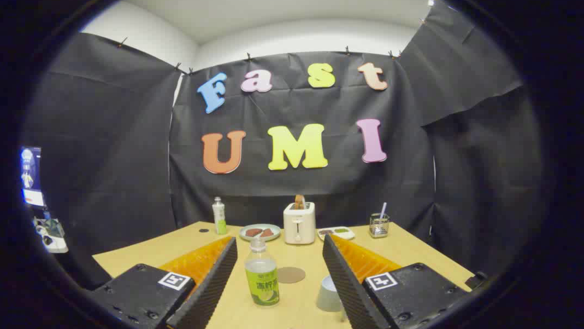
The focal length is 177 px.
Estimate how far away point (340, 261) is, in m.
0.098
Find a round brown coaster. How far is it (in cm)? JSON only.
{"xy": [291, 274], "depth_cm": 41.2}
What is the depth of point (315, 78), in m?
1.034
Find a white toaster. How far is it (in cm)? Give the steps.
Position in the image: (298, 222)
Endpoints: (283, 223), (315, 223)
Span in the image = 315 − 283 = 32 px
Real span ≈ 12.7 cm
Distance = focal length × real span / span in the image = 177 × 12.7 / 32 = 70.2 cm
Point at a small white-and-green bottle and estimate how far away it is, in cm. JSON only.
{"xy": [219, 215], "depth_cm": 75.9}
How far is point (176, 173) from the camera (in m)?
1.050
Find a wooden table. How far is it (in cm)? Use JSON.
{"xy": [409, 250], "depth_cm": 43.5}
